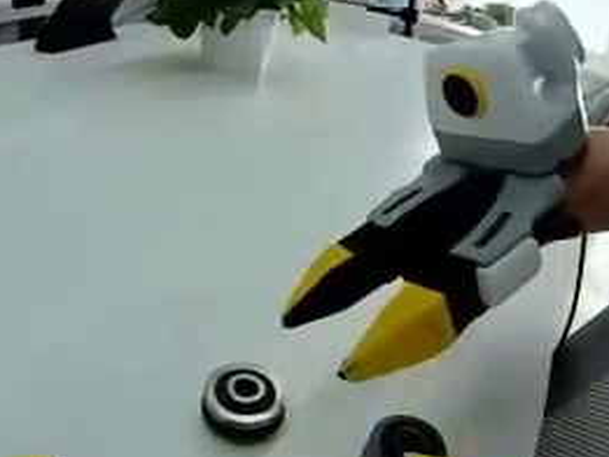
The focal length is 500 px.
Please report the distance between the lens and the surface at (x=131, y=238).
14.7 in.
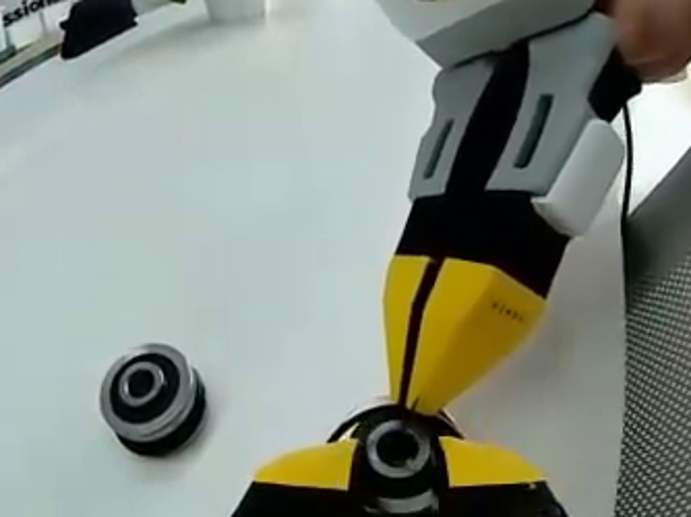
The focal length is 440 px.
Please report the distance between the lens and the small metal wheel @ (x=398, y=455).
5.0 in.
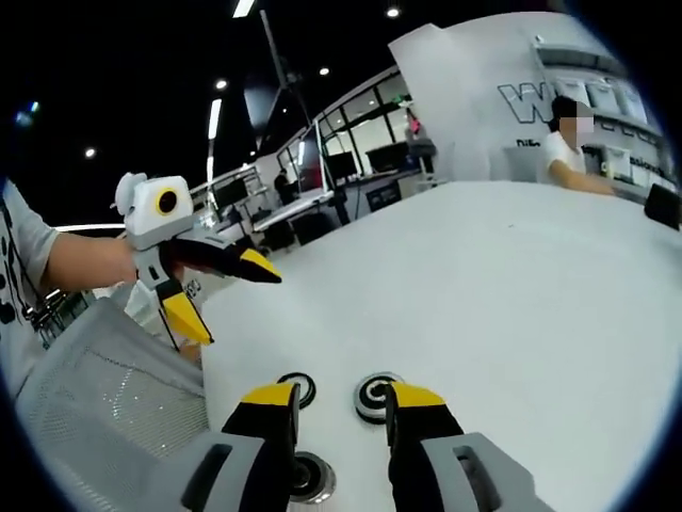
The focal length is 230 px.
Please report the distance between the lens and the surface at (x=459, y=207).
20.3 in.
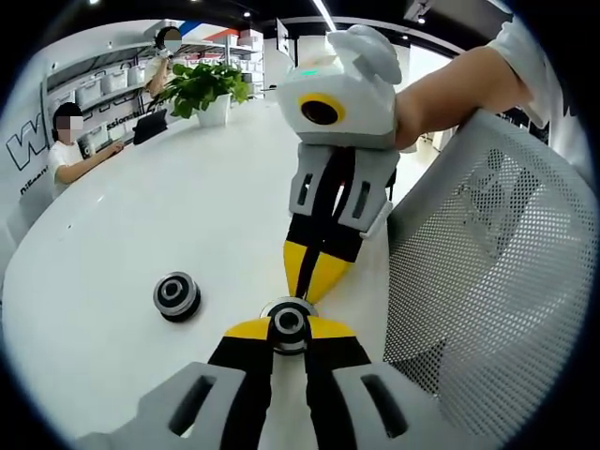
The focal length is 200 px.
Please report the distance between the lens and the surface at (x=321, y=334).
3.5 in.
